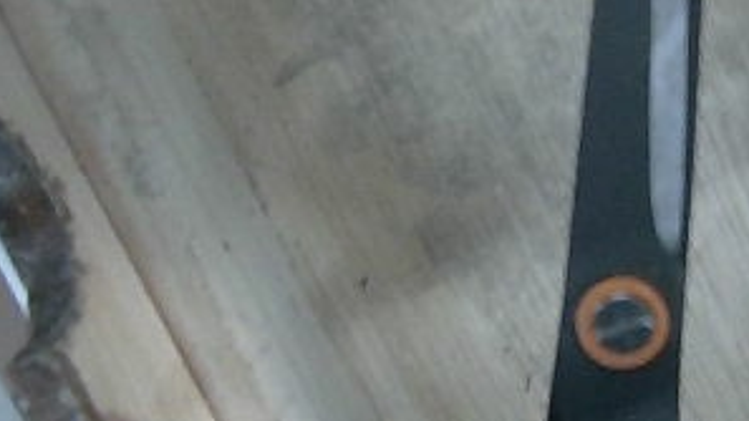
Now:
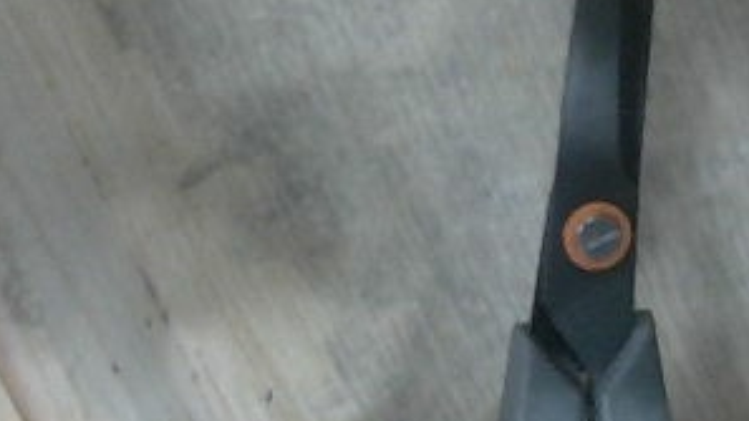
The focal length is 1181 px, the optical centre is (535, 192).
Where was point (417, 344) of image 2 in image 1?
[503, 224]
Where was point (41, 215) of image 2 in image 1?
[155, 101]
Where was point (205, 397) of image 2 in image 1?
[306, 280]
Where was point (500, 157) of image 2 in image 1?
[577, 41]
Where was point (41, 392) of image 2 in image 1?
[164, 257]
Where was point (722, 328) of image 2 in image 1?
out of view
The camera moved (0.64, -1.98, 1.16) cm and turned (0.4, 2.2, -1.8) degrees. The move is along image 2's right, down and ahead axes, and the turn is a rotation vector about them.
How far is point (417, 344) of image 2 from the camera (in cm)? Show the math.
Match in image 1: (503, 224)
Lens distortion: small
Corrected for the turn = (503, 224) rotated by (-0.4, -2.2, 1.8) degrees = (456, 231)
Shift in y = 231 - 344 = -113 px
Pixels from centre = 231 - 192 = 39 px
Depth = (focal length * move down - pixels from centre * move ahead) / shift = (1181 * (-1.98) - 39 * 1.16) / (-113) = (-2338.38 - 45.24) / (-113) = -2383.62 / (-113) = 21.1 cm
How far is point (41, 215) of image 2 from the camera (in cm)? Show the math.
Match in image 1: (155, 101)
Lens distortion: small
Corrected for the turn = (155, 101) rotated by (-0.4, -2.2, 1.8) degrees = (108, 95)
Shift in y = 95 - 215 = -120 px
Pixels from centre = 95 - 192 = -97 px
Depth = (focal length * move down - pixels from centre * move ahead) / shift = (1181 * (-1.98) - (-97) * 1.16) / (-120) = (-2338.38 - (-112.52)) / (-120) = -2225.86 / (-120) = 18.5 cm
